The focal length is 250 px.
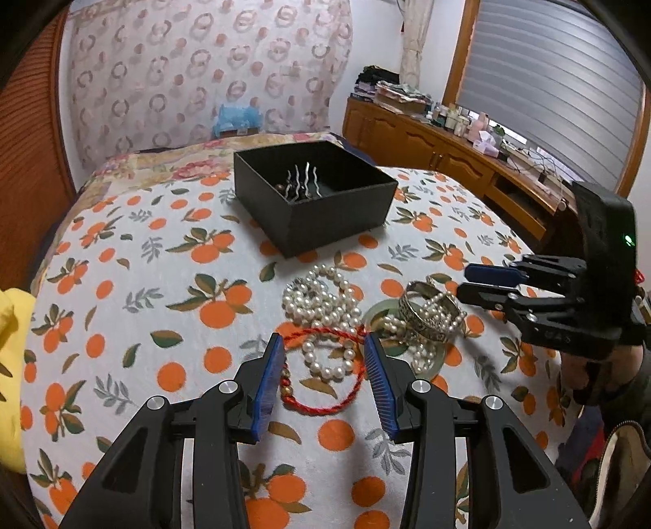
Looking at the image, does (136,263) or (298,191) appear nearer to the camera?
(136,263)

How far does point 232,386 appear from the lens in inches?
2.96

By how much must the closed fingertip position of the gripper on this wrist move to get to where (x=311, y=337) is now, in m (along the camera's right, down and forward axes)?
(-0.009, 0.006, 0.036)

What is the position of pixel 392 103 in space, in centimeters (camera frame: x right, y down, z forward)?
(49.6, -128.5, 147.4)

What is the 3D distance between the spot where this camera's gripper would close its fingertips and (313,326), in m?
0.035

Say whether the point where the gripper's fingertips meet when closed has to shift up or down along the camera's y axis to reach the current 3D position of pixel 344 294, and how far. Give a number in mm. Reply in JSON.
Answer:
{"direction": "up", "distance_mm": 21}

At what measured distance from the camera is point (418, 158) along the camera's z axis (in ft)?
4.683

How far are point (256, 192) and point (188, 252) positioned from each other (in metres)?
0.083

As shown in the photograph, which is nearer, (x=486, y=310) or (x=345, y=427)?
(x=345, y=427)

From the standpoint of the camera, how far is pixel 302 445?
118mm

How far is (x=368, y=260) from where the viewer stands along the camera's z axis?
0.762ft

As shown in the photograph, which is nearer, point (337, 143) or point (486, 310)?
point (486, 310)

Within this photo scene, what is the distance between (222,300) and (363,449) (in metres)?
0.142

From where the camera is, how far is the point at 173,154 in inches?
39.69

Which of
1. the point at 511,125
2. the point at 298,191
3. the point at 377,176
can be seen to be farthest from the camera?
the point at 511,125

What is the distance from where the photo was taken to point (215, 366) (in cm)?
14.2

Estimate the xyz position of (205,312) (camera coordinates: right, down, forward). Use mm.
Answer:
(-87, 26, 166)

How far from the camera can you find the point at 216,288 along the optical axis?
182mm

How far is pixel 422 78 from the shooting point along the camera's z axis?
150.3 cm

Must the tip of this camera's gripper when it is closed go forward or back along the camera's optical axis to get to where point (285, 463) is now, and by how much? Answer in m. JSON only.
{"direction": "back", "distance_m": 0.022}

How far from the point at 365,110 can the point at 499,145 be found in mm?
1118

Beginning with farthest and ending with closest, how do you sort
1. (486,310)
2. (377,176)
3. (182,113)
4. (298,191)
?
(182,113), (298,191), (377,176), (486,310)

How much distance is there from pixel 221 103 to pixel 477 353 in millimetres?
2143

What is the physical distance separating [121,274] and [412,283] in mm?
260

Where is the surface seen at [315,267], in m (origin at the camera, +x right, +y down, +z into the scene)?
(-0.008, -0.008, 0.206)

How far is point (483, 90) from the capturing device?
116.6cm

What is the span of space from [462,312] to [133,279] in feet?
0.918
